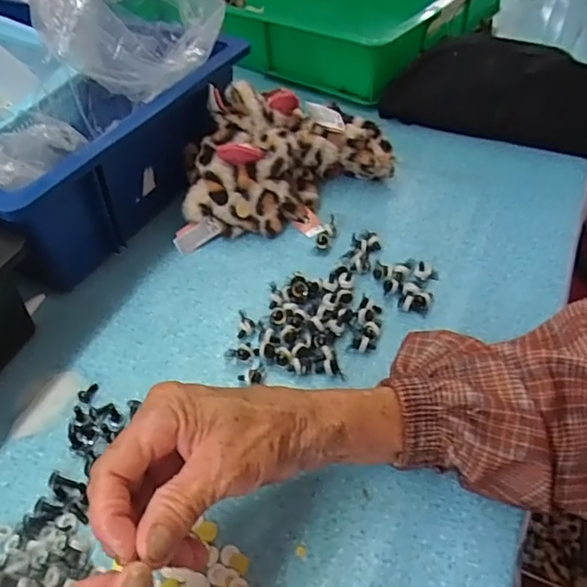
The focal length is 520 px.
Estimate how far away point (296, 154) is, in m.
0.449
